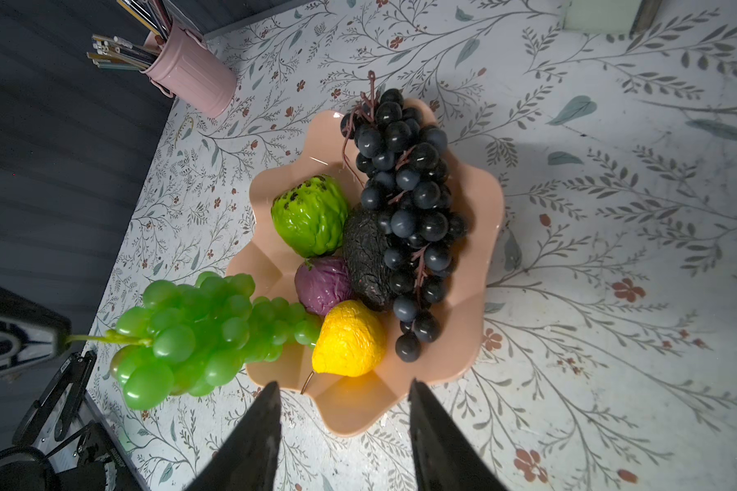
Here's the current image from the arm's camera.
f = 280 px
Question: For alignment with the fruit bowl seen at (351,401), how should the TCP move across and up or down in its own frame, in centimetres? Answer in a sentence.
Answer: The gripper should go 0.1 cm to the right and 9.9 cm down.

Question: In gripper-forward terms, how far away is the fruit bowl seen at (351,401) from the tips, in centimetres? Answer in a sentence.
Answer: The fruit bowl seen at (351,401) lies ahead of the gripper tips, along the gripper axis, by 6.9 cm.

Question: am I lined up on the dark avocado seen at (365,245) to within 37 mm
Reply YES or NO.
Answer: YES

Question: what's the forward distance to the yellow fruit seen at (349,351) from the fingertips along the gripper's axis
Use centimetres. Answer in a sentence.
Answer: Measured along the approach axis, the fingertips are short of the yellow fruit seen at (349,351) by 8.3 cm.

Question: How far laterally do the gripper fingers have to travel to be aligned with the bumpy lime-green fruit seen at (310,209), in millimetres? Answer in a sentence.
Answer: The side offset from the fingertips to the bumpy lime-green fruit seen at (310,209) works out to 34 mm to the left.

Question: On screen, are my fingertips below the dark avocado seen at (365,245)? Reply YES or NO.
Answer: YES.

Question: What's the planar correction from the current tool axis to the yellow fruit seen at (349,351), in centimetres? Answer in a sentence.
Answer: Move the gripper 0.1 cm to the left and 6.7 cm down.

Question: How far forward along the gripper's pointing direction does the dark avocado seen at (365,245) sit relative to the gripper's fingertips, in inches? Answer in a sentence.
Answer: The axial distance from the jaws to the dark avocado seen at (365,245) is 5.3 in.

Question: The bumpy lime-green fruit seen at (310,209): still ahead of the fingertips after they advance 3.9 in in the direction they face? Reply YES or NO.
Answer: YES

